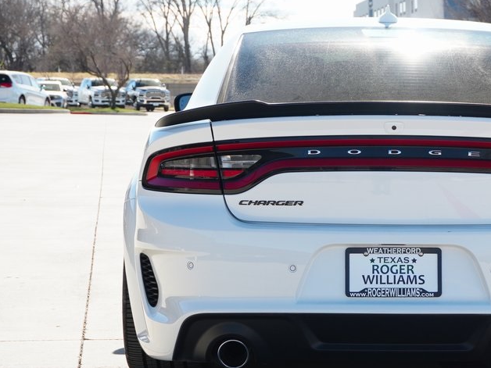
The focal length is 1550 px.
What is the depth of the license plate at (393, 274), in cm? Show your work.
Endpoints: (344, 271), (442, 271)
Physical size ~ 31.7 cm
Size in the image = 442 - 344 = 98 px
Depth = focal length * physical size / size in the image = 1550 * 31.7 / 98 = 501.4 cm
